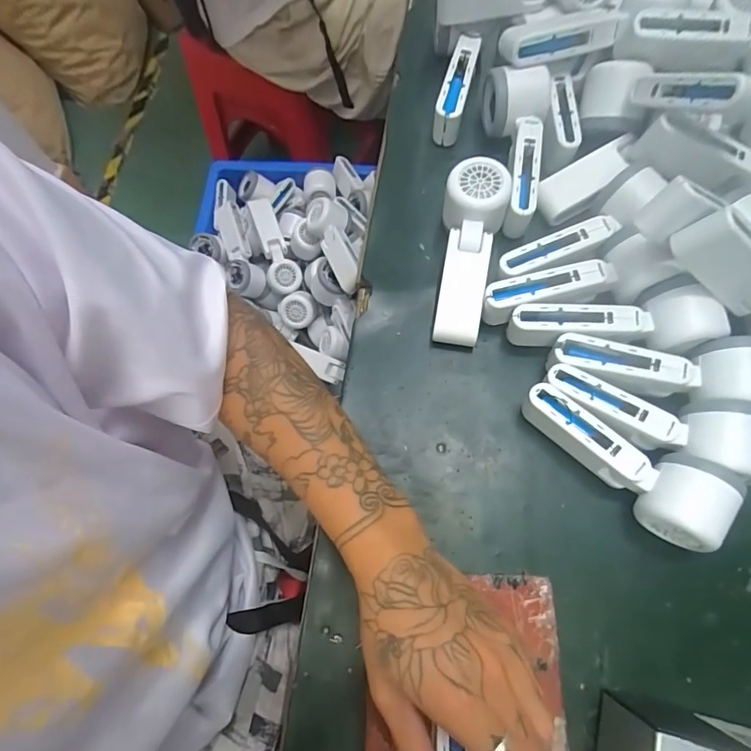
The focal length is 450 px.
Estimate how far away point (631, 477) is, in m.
0.33
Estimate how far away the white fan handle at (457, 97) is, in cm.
45.7
